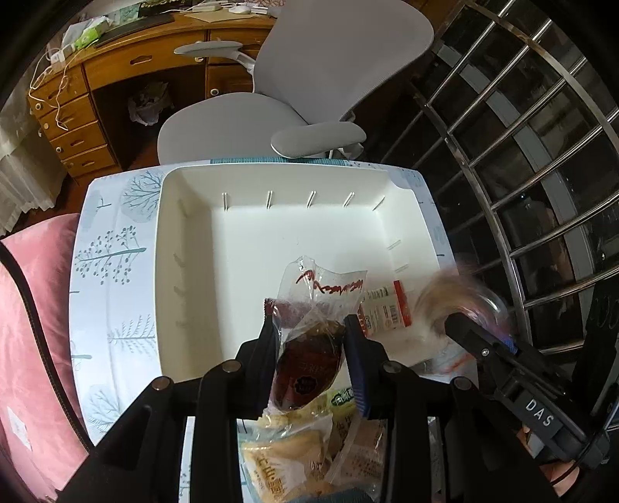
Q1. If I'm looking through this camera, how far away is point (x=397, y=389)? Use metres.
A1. 0.063 meters.

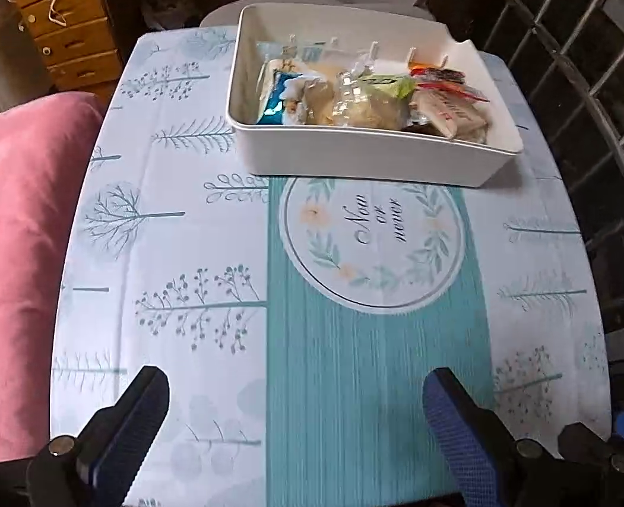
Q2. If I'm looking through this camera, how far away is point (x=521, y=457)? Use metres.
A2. 0.071 meters.

